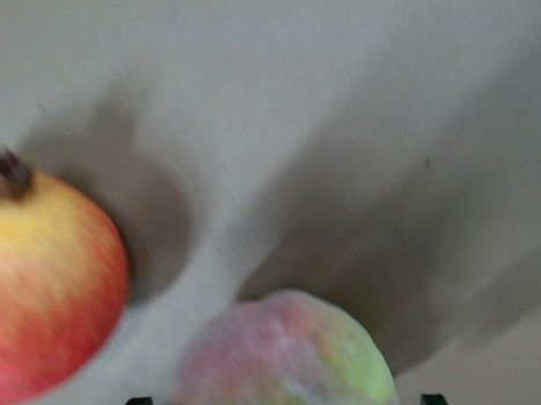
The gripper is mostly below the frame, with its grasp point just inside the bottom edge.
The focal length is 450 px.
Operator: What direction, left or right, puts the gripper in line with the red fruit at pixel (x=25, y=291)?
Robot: My answer: left.
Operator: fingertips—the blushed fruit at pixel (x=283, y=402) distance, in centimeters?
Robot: The blushed fruit at pixel (x=283, y=402) is 3.8 centimeters away.
